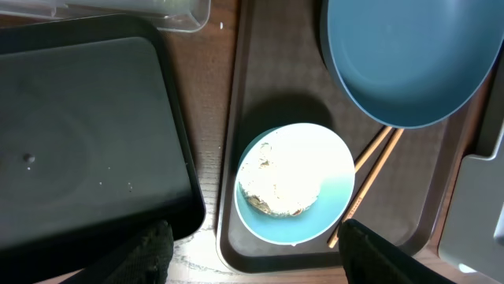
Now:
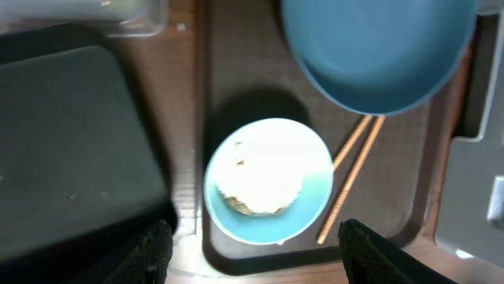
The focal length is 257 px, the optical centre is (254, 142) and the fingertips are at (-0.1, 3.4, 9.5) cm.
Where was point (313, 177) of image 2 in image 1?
[332, 182]
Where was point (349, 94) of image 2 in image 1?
[375, 104]
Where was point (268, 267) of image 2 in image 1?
[279, 267]
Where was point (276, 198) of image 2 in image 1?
[295, 200]
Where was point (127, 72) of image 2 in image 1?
[169, 66]
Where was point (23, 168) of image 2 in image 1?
[57, 150]
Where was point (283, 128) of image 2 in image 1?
[312, 134]
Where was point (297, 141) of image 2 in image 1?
[323, 147]
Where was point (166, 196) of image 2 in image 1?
[190, 190]
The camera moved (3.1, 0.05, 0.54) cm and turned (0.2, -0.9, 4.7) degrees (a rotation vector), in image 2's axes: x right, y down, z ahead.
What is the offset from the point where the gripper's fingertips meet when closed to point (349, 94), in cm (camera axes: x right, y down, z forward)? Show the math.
Match in image 1: (375, 104)
Lens distortion: small
With the camera's turn undone = (375, 104) rotated by (-0.2, 0.9, -4.7) degrees = (376, 95)
Disparity in x = 376 - 349 = 27 px
Pixels from centre = 376 - 254 = 122 px
Depth = (focal length * move right - pixels from centre * move ahead) / disparity = (257 * 3.1 - 122 * 0.54) / 27 = (796.7 - 65.88) / 27 = 730.82 / 27 = 27.1 cm
Right of the camera = (x - centre x) * depth / focal length = (349 - 254) * 27.1 / 257 = 10.0 cm
Down from the camera = (y - centre y) * depth / focal length = (94 - 142) * 27.1 / 257 = -5.1 cm
From the fingertips = (right, down, depth) - fingertips = (10.0, -5.1, 27.1) - (-0.1, 3.4, 9.5) = (10.1, -8.5, 17.6) cm
Would closing now pinch that exact spot? no
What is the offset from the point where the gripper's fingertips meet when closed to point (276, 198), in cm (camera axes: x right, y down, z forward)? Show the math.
Match in image 1: (295, 200)
Lens distortion: small
With the camera's turn undone = (295, 200) rotated by (-0.2, 0.9, -4.7) degrees = (304, 197)
Disparity in x = 304 - 276 = 28 px
Pixels from centre = 304 - 254 = 50 px
Depth = (focal length * move right - pixels from centre * move ahead) / disparity = (257 * 3.1 - 50 * 0.54) / 28 = (796.7 - 27) / 28 = 769.7 / 28 = 27.5 cm
Right of the camera = (x - centre x) * depth / focal length = (276 - 254) * 27.5 / 257 = 2.4 cm
Down from the camera = (y - centre y) * depth / focal length = (198 - 142) * 27.5 / 257 = 6.0 cm
From the fingertips = (right, down, depth) - fingertips = (2.4, 6.0, 27.5) - (-0.1, 3.4, 9.5) = (2.5, 2.6, 18.0) cm
Would closing now pinch that exact spot? no
